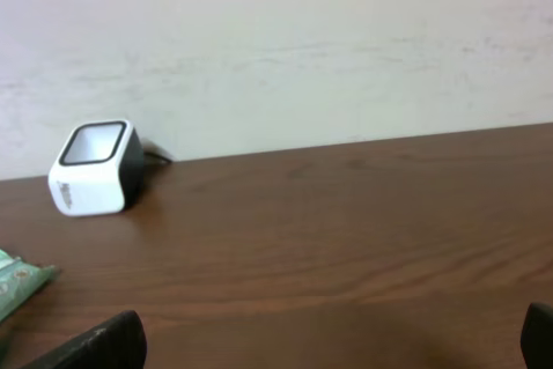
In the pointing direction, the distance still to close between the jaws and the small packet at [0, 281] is 20.4 centimetres.
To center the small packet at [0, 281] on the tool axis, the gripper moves 29.5 centimetres left and 13.0 centimetres down.
